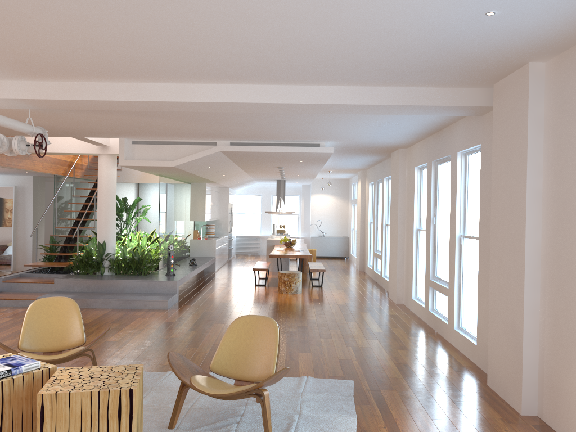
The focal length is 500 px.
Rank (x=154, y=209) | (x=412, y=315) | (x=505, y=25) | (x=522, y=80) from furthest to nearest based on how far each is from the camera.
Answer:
(x=154, y=209), (x=412, y=315), (x=522, y=80), (x=505, y=25)

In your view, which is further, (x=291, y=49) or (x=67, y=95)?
(x=67, y=95)

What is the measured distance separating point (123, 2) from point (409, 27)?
1.78 m

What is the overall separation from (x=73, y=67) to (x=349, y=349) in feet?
13.4

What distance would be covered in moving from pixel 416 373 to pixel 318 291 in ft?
16.6

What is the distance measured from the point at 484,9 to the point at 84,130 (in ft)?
19.4

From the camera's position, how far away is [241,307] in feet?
26.8

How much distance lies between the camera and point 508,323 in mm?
4224

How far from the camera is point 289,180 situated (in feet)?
50.1

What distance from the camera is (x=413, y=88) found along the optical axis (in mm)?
4772

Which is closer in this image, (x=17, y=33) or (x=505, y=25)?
(x=505, y=25)

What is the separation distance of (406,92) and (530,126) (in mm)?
1231

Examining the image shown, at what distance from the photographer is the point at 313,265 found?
11.0 m

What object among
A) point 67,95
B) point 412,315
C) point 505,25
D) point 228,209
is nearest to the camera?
point 505,25

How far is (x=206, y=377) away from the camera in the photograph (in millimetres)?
3652

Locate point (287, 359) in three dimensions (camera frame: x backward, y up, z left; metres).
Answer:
(-5.36, -1.54, 0.01)

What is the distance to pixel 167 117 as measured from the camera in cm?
610

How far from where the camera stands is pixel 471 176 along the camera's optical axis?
5831 mm

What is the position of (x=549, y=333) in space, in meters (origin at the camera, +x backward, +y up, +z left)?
(-3.80, -0.90, -1.99)

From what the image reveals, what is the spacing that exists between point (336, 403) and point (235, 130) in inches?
162

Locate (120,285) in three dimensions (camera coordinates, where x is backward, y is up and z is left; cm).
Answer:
(-847, -118, 284)

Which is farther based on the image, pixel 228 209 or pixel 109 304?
pixel 228 209

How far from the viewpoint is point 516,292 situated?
4.09 meters
